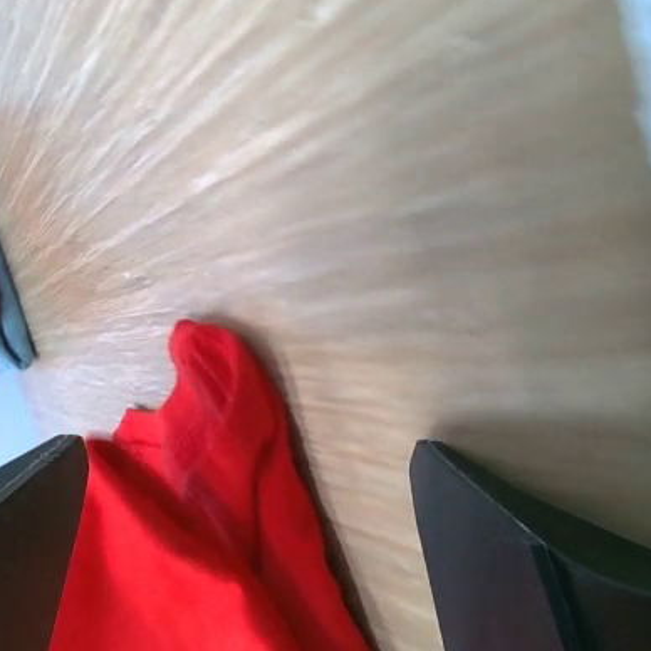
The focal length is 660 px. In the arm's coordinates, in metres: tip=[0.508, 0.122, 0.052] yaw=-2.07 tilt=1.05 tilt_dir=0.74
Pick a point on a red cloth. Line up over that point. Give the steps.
Red cloth: at (227, 532)
Going straight down, the gripper lands at: (367, 399)
Offset right in the image ≈ -0.026 m
Offset up in the image ≈ -0.057 m
Image right, in the arm's axes = (cos(yaw), sin(yaw)) = (cos(-2.07), sin(-2.07)) = (-0.479, -0.878)
Image up, in the arm's axes = (-sin(yaw), cos(yaw)) = (0.878, -0.479)
Move = offset right * image right + offset up * image up = -0.026 * (-0.479, -0.878) + (-0.057) * (0.878, -0.479) = (-0.038, 0.050) m
Goal = tip + move = (0.508, 0.122) + (-0.038, 0.050) = (0.470, 0.172) m
Length of the move = sqrt((-0.038)^2 + 0.050^2) = 0.063 m
Already lined up (within 0.02 m)? 0.063 >= 0.02, so no
